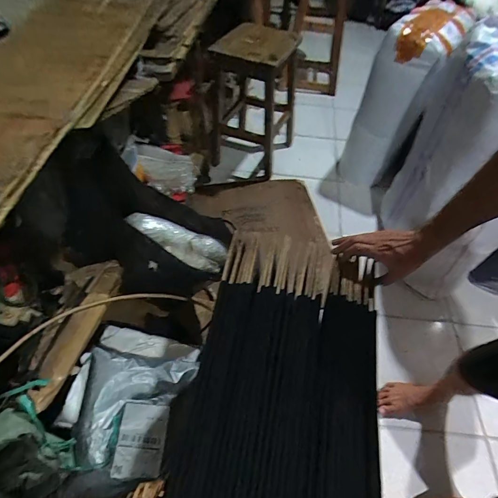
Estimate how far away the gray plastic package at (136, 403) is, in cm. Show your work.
Edge pixels: (156, 336), (111, 478)
Real span ~ 35.4 cm
Span in the image = sqrt((156 - 111)**2 + (478 - 336)**2) = 149 px
Focal length ~ 350 px
Depth = focal length * real span / span in the image = 350 * 35.4 / 149 = 83.2 cm
